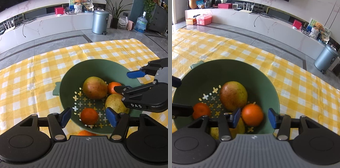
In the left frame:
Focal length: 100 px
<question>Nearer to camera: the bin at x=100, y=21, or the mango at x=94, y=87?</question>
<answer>the mango</answer>
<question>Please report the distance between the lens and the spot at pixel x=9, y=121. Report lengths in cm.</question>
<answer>21.1cm</answer>
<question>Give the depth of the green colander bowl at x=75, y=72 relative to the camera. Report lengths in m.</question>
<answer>0.243m</answer>
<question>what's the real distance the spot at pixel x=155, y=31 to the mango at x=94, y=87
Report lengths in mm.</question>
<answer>3469mm</answer>
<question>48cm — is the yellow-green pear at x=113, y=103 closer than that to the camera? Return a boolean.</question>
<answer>true</answer>
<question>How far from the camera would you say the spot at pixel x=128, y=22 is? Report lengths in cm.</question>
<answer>160.6cm</answer>
